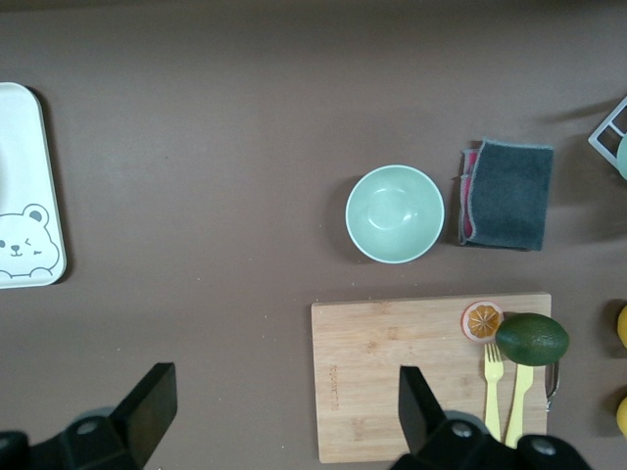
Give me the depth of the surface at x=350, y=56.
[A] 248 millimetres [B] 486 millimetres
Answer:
[B] 486 millimetres
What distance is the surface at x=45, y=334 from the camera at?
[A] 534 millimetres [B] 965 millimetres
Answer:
[A] 534 millimetres
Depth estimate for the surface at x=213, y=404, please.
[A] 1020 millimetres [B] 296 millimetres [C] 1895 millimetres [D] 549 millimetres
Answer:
[D] 549 millimetres
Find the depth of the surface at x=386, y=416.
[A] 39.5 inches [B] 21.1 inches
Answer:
[B] 21.1 inches
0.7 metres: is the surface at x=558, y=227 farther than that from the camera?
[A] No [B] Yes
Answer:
[A] No
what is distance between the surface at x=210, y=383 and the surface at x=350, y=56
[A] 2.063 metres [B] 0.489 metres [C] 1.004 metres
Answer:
[B] 0.489 metres
